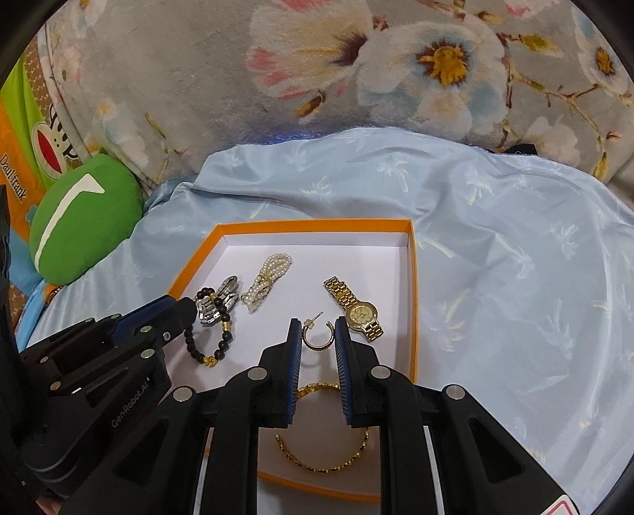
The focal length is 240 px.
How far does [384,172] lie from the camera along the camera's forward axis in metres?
0.255

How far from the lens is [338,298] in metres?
0.187

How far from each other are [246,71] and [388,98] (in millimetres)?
200

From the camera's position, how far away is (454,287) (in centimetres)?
17.4

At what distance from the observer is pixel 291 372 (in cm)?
8.2

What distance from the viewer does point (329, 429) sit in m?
0.124

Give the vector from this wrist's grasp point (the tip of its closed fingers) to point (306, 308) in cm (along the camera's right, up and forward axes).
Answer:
(-1.1, 0.3, 6.4)

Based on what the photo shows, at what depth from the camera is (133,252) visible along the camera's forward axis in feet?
0.987

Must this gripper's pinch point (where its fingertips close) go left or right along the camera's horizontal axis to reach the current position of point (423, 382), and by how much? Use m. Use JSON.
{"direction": "right", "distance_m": 0.065}

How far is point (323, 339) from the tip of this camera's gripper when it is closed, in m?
0.046

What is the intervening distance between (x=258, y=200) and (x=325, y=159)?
10.1 cm

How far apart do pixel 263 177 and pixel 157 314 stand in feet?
0.807

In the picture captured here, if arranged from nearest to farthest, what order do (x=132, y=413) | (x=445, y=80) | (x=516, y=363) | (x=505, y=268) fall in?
(x=132, y=413) → (x=516, y=363) → (x=505, y=268) → (x=445, y=80)

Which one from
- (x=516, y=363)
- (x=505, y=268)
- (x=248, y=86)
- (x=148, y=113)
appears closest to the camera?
(x=516, y=363)

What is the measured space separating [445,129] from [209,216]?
1.184 feet

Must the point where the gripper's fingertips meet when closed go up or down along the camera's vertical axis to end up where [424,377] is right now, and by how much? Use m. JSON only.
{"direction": "down", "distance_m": 0.034}

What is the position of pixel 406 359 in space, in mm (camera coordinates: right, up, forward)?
(55, -58, 140)

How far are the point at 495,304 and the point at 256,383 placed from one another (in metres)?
0.172

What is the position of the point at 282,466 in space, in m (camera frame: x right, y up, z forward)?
(-0.022, -0.121, 0.110)

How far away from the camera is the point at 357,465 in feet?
0.341

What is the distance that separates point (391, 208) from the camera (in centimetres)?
23.9

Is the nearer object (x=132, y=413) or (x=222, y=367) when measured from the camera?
(x=132, y=413)

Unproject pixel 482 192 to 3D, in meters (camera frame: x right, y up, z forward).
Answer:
(0.172, 0.078, 0.208)

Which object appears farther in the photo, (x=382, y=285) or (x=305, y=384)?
(x=382, y=285)

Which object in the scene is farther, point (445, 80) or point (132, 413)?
point (445, 80)

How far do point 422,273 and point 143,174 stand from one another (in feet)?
1.890

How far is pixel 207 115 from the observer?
1.031 feet
